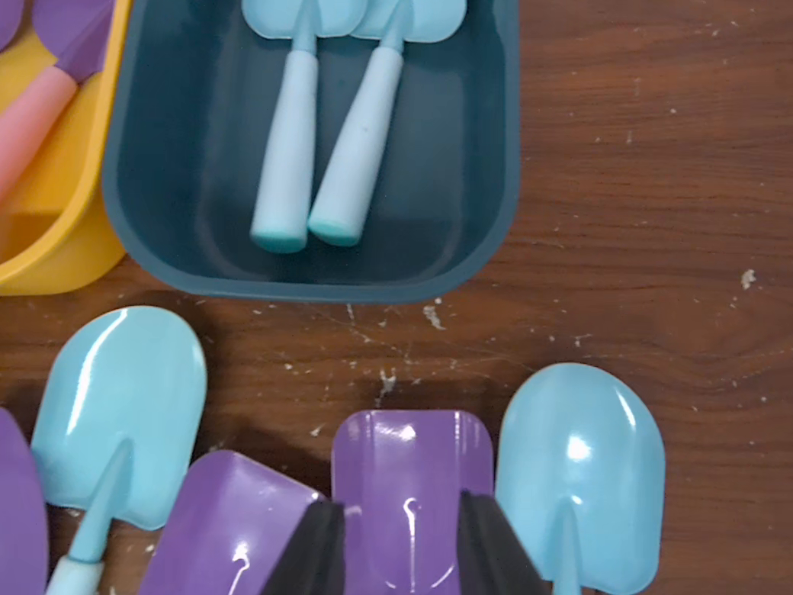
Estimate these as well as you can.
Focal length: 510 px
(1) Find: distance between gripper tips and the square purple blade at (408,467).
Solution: The fingertips are 140mm from the square purple blade at (408,467).
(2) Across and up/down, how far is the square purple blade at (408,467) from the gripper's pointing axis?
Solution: To center the square purple blade at (408,467) on the tool axis, the gripper moves 7mm right and 99mm down.
